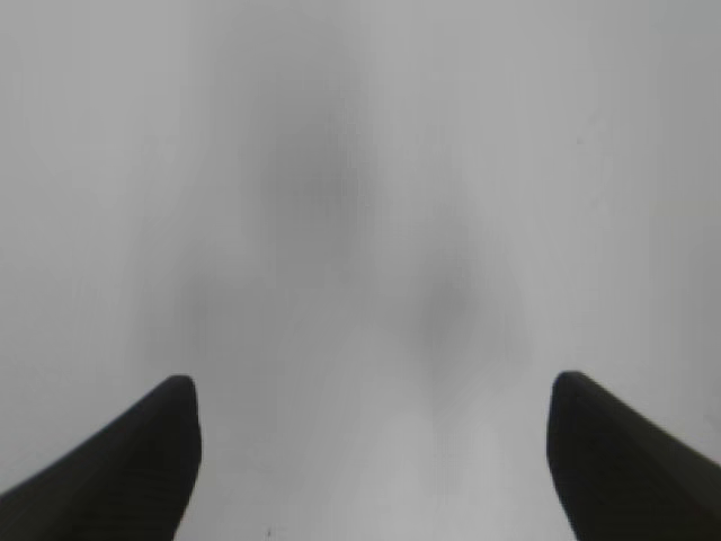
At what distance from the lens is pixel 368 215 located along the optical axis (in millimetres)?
267

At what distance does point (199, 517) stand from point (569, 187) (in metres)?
0.225

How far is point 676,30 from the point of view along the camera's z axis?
0.275 metres

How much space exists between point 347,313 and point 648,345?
0.441 ft

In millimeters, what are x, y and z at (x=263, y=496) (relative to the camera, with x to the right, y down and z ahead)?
(-43, 108, 246)

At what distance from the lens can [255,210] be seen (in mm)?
271

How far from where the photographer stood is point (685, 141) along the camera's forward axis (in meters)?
0.264

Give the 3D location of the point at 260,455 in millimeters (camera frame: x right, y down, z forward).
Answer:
(-45, 91, 249)

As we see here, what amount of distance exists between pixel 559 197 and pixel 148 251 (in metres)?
0.199

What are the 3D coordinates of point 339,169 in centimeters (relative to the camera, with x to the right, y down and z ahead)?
(-1.0, -4.0, 27.2)

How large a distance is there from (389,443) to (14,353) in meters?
0.182

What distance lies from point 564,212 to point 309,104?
13.5 centimetres

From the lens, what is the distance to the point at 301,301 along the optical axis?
26.1cm

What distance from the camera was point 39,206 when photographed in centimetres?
27.8

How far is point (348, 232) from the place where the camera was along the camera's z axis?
10.46 inches

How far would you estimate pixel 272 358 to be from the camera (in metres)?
0.257

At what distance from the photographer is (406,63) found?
280 millimetres
